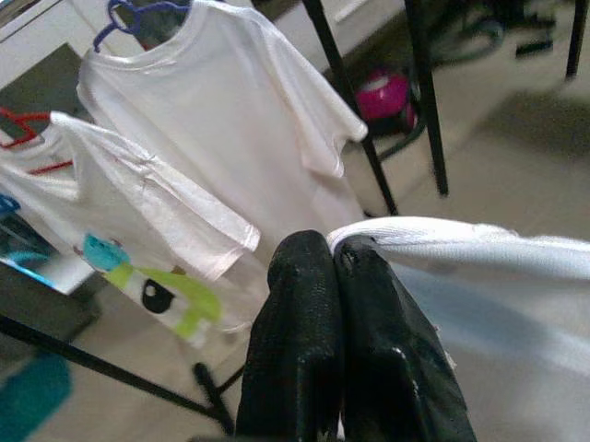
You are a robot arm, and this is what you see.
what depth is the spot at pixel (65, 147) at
46.5 cm

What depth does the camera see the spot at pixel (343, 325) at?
6.7 cm

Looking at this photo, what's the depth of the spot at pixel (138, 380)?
72.8 cm

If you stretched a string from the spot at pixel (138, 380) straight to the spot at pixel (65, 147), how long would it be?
47.9 cm

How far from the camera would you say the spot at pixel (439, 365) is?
6.0 cm

